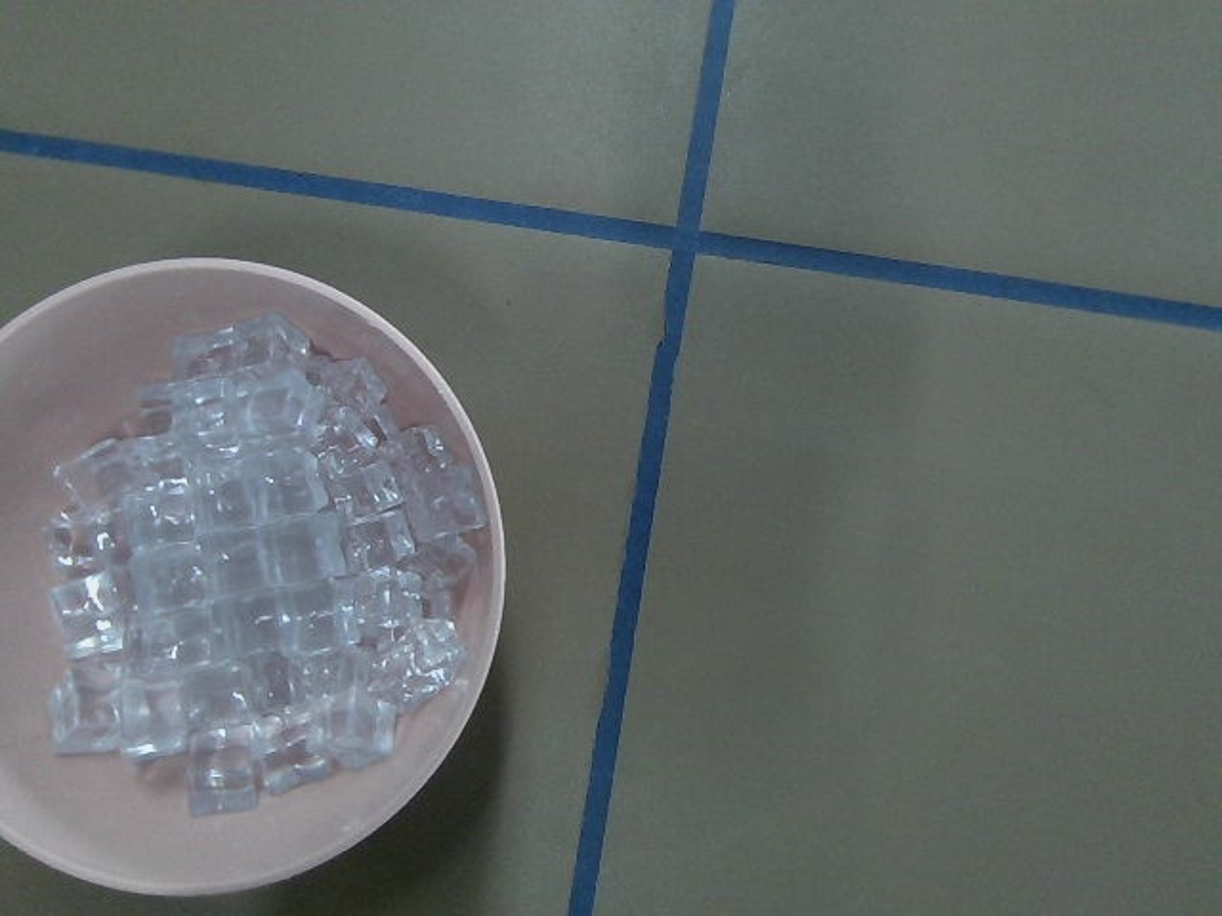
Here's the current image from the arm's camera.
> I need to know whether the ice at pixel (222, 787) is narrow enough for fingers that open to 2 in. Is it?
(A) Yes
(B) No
A
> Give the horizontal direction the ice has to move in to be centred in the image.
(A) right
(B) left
A
